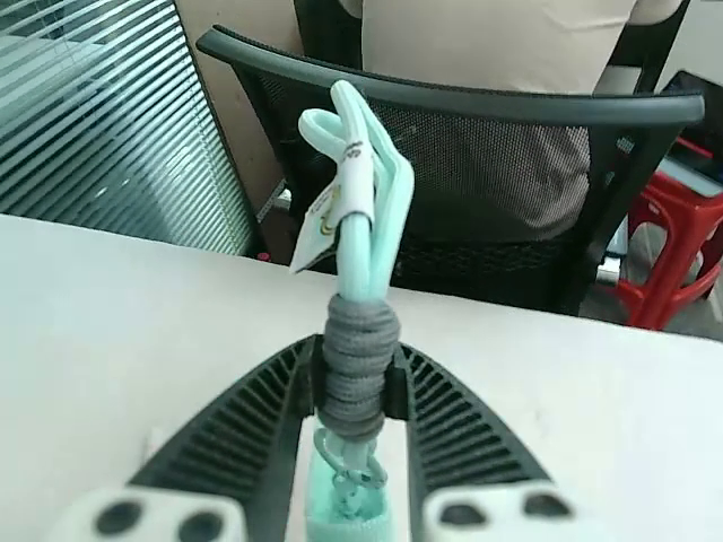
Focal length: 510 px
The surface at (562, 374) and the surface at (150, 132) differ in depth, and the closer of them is the surface at (562, 374).
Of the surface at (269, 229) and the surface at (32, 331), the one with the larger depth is the surface at (269, 229).
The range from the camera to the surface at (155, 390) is 0.463 m.
